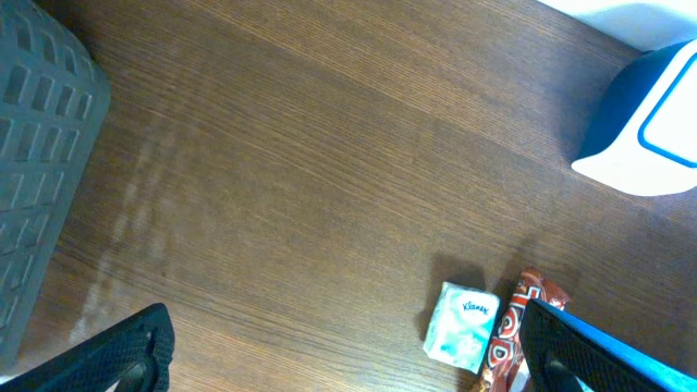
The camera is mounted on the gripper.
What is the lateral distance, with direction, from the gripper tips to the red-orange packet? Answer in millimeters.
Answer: 184 millimeters to the right
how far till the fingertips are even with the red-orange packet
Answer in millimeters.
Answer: 199 millimeters
